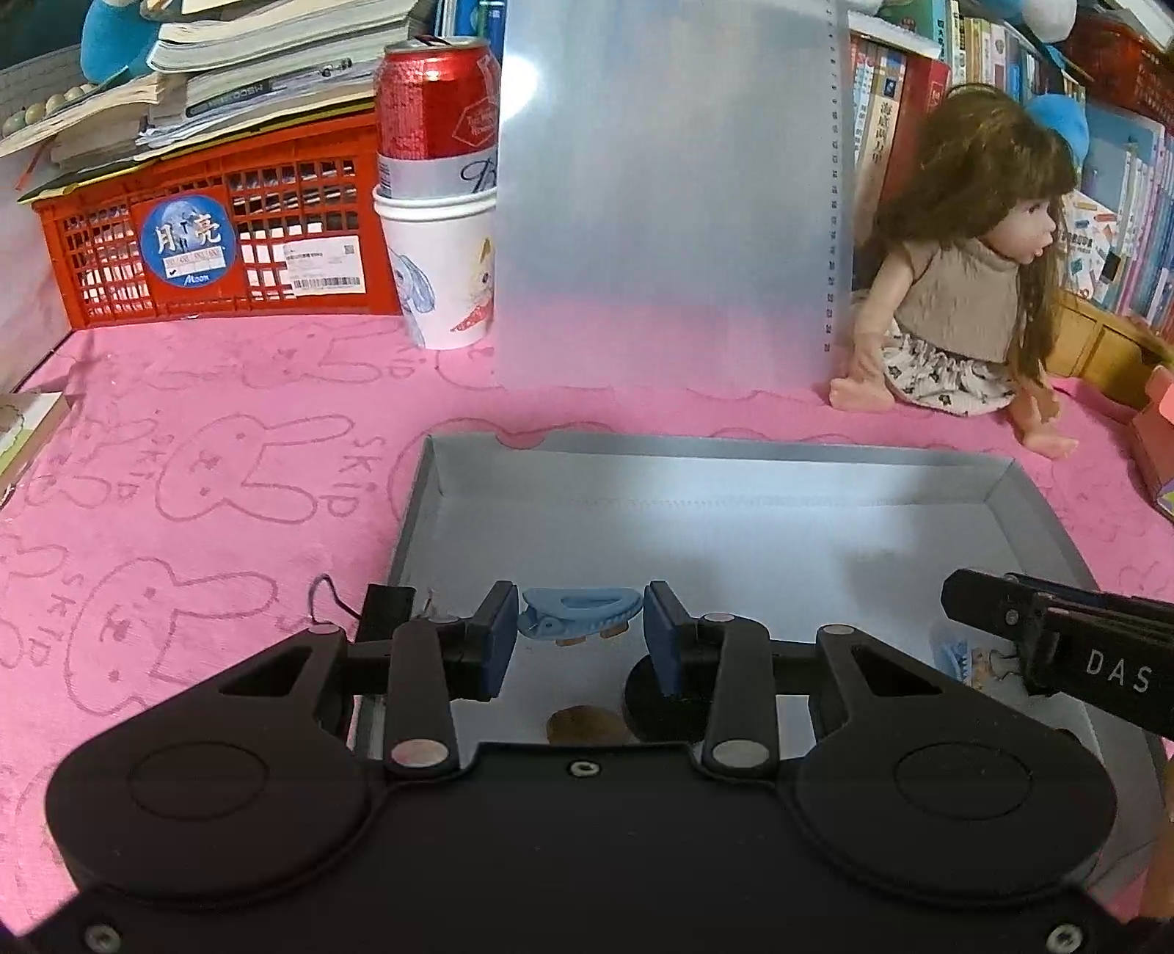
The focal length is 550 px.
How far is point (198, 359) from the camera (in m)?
0.305
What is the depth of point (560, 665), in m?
0.175
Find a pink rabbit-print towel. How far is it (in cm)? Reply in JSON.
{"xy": [220, 476], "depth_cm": 22.9}
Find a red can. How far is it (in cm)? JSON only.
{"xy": [437, 103], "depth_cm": 21.6}
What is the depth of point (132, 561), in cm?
18.5
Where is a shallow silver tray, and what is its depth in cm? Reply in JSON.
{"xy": [704, 449], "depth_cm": 22.4}
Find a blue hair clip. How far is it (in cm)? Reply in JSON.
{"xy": [580, 610], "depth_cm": 15.5}
